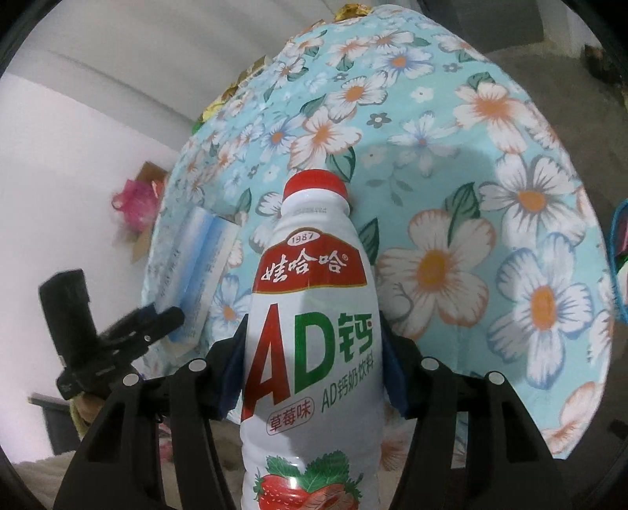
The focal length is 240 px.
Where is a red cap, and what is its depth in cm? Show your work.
Pixel: (316, 184)
Endpoints: (285, 185), (345, 184)
Apparent size = √((345 - 285)² + (185 - 184)²) = 60 px
True size ≈ 3.5 cm
Distance from the camera = focal length · true size / apparent size = 240 · 3.5 / 60 = 14.0 cm
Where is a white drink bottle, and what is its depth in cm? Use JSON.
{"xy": [310, 314], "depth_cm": 8.4}
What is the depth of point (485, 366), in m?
0.08
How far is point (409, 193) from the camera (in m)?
0.13
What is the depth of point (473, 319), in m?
0.09
